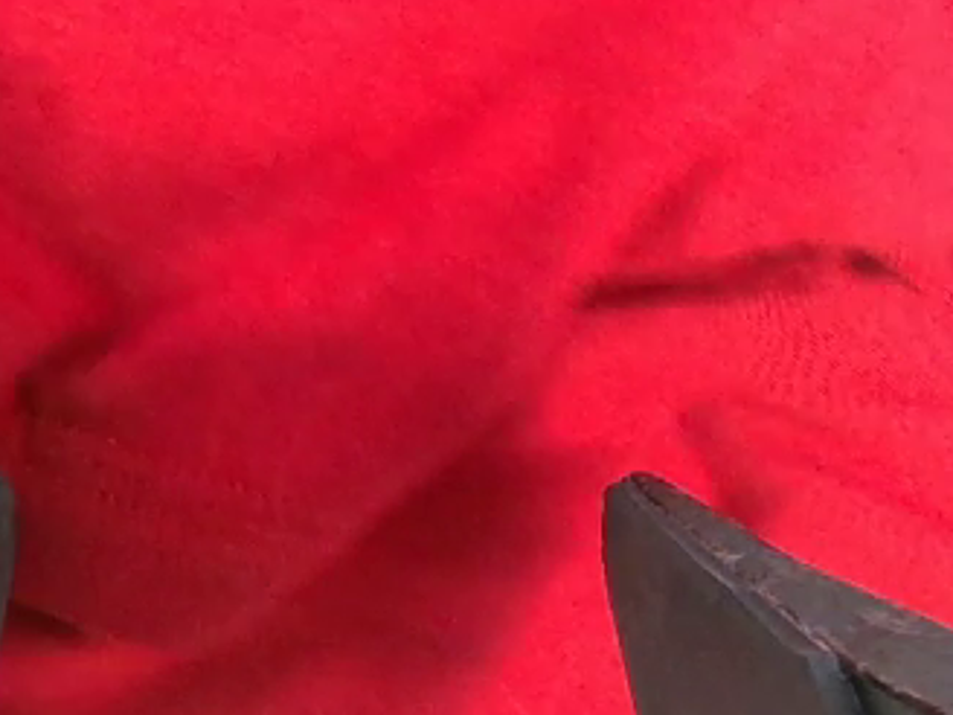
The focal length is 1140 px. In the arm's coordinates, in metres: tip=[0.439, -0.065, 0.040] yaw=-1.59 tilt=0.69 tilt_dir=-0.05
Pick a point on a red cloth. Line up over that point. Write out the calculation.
Red cloth: at (323, 114)
Going straight down, the gripper lands at: (303, 494)
Gap right in the image: about 0.003 m
Gap up in the image: about 0.049 m
Image right, in the arm's axes = (cos(yaw), sin(yaw)) = (cos(-1.59), sin(-1.59)) = (-0.019, -1.000)
Image up, in the arm's axes = (-sin(yaw), cos(yaw)) = (1.000, -0.019)
Move = gap right * image right + gap up * image up = 0.003 * (-0.019, -1.000) + 0.049 * (1.000, -0.019) = (0.049, -0.004) m
Goal = tip + move = (0.439, -0.065) + (0.049, -0.004) = (0.488, -0.069) m
Length of the move = sqrt(0.049^2 + (-0.004)^2) = 0.049 m
Already lined up (within 0.02 m)? 0.049 >= 0.02, so no
